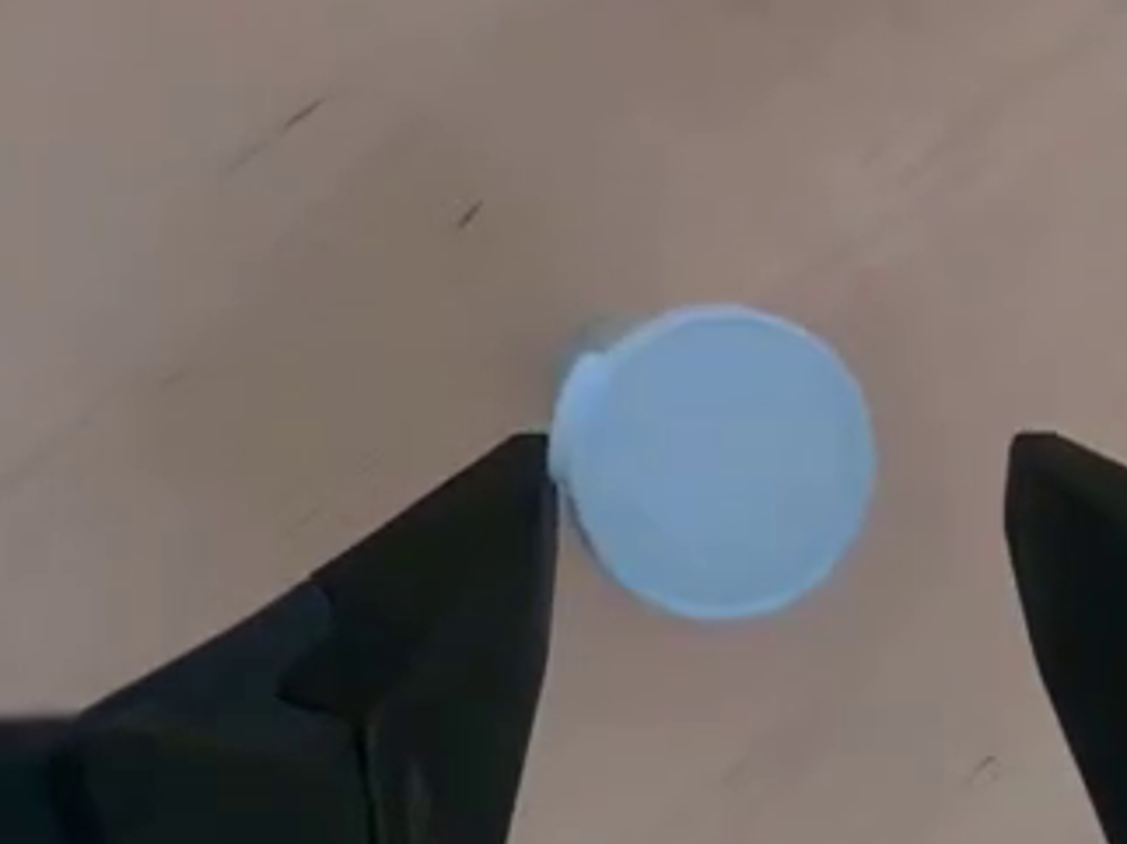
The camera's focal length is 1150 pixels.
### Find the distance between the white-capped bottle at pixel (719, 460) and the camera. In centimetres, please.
about 9.6 cm

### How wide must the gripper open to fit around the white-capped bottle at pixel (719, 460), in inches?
about 1.0 in

